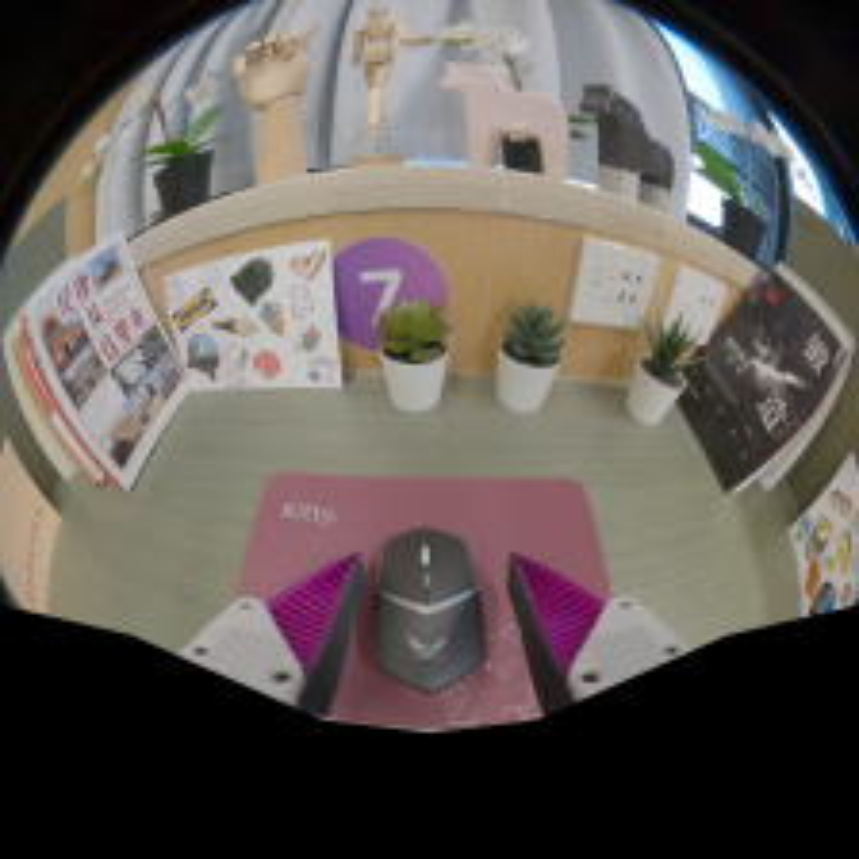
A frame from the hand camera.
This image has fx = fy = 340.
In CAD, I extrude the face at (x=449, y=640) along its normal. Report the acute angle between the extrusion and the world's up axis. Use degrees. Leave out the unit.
11
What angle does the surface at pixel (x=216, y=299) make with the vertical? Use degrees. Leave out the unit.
8
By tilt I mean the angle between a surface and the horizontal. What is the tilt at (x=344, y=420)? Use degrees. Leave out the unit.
0
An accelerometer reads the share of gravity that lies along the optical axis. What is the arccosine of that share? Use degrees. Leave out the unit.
44
